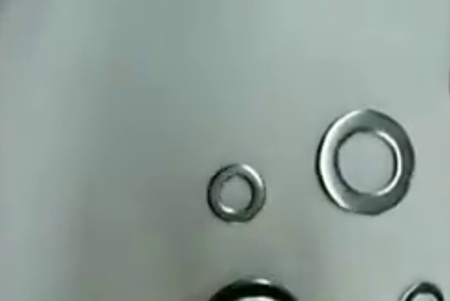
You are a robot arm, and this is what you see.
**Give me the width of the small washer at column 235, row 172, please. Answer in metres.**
0.019 metres

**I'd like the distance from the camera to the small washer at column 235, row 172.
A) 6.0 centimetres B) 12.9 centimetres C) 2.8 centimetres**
B)

